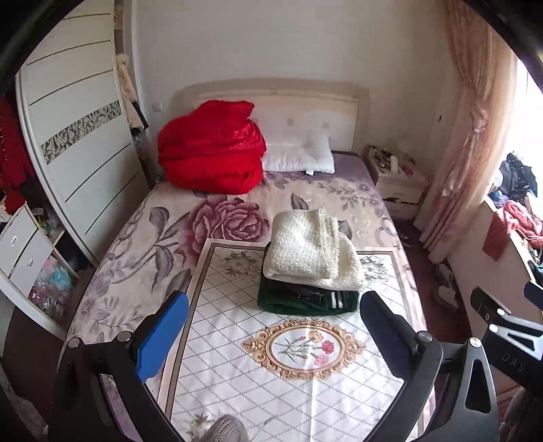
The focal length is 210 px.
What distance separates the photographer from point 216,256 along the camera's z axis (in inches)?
30.71

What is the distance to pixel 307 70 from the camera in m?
1.421

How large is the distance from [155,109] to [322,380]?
8.288 feet

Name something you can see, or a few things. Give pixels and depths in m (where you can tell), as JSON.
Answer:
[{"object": "bed", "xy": [143, 245], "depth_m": 0.819}, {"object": "wardrobe", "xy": [78, 143]}, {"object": "folded dark green garment", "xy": [305, 301], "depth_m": 0.572}, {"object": "patterned mat", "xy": [288, 381], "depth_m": 0.457}, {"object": "cream sweater", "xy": [311, 250], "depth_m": 0.625}]

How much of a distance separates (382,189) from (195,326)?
207.4cm

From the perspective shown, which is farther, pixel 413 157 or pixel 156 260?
pixel 413 157

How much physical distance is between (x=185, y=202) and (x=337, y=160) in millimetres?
1026

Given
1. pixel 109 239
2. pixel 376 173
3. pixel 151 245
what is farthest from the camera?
pixel 376 173

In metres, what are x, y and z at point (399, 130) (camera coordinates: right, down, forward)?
(1.340, -1.092, 1.681)

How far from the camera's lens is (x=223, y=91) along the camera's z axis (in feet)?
5.294

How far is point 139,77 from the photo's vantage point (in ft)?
4.574

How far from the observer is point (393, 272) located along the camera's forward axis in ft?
2.321

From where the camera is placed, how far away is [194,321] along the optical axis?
593 millimetres

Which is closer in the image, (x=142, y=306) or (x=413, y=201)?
(x=142, y=306)

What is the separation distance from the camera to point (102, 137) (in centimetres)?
113.9

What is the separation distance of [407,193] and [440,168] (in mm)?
511

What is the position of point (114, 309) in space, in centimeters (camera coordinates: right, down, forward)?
(-57.1, 27.0, 59.5)

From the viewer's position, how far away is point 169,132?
1.048m
